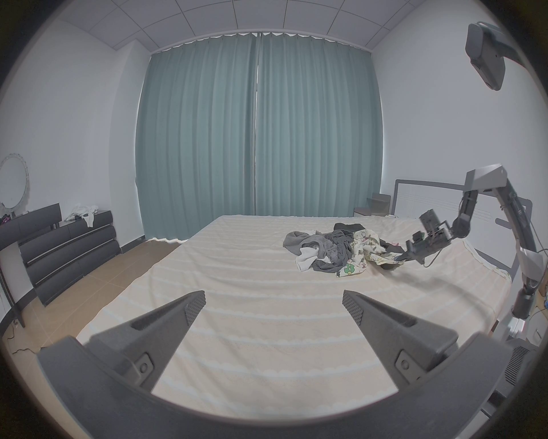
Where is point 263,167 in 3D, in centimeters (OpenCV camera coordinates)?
(-11.3, -58.8, 160.8)

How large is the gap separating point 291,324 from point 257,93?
2.032 metres

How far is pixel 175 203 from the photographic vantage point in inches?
66.62

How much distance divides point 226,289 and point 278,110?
1788 millimetres

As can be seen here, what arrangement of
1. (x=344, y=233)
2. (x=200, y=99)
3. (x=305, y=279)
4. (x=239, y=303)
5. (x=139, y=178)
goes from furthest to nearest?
1. (x=139, y=178)
2. (x=200, y=99)
3. (x=344, y=233)
4. (x=305, y=279)
5. (x=239, y=303)

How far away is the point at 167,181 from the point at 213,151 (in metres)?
0.718

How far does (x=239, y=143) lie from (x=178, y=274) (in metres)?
1.480

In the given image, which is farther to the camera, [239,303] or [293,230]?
[293,230]

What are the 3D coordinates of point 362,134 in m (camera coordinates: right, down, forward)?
(1.132, -1.082, 1.558)

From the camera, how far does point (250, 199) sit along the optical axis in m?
1.692

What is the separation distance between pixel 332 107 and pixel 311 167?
0.820 m

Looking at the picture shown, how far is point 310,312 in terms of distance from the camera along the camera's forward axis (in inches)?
14.17

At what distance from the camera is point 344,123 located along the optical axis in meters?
1.510

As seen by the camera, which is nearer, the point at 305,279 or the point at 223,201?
the point at 305,279

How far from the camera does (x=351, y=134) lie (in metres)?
1.554

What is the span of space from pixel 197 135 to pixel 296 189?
52.86 inches

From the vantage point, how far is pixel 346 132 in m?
1.539

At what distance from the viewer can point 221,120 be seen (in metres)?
1.451

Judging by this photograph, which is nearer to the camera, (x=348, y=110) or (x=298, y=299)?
(x=298, y=299)

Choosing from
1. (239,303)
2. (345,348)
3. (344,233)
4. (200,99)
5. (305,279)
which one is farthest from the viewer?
(200,99)

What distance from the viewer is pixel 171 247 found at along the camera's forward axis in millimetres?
1667

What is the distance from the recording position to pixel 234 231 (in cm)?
102.8

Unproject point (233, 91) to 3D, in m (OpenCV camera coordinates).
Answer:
(-0.467, -1.486, 1.359)
